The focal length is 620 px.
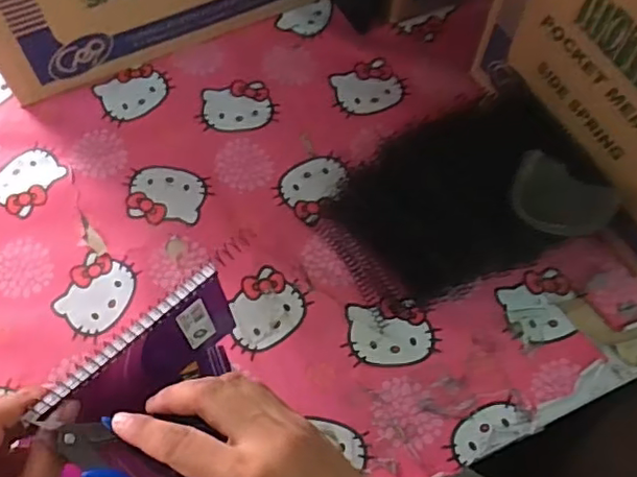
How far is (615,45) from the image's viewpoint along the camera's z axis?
54.8 centimetres

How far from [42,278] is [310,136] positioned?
0.323 meters

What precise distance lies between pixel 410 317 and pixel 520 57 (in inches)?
11.34

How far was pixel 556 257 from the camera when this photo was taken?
63.7 centimetres

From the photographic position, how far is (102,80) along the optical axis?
0.728 meters

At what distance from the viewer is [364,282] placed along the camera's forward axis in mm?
621

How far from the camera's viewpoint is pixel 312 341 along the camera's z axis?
58.8cm

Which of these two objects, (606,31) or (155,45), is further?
(155,45)

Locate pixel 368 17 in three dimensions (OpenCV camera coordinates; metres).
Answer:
(0.055, -0.254, 0.752)

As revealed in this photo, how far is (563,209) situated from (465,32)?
0.303 meters

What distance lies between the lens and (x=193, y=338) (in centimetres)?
38.9

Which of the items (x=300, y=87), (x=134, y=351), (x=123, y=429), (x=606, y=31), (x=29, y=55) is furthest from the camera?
(x=300, y=87)

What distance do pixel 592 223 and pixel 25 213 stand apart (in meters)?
0.556

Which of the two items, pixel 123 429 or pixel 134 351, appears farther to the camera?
pixel 134 351

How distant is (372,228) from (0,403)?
1.343ft

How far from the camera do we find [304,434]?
300 millimetres

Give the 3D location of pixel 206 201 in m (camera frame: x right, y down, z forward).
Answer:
(-0.121, -0.037, 0.661)

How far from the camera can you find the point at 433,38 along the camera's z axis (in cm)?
77.2

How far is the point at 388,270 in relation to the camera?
623 millimetres

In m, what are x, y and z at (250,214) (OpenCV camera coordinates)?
(-0.073, -0.023, 0.654)

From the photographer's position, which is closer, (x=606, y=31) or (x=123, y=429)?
(x=123, y=429)

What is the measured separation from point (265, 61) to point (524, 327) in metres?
0.426

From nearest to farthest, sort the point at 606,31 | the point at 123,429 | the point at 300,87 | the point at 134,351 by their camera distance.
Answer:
1. the point at 123,429
2. the point at 134,351
3. the point at 606,31
4. the point at 300,87
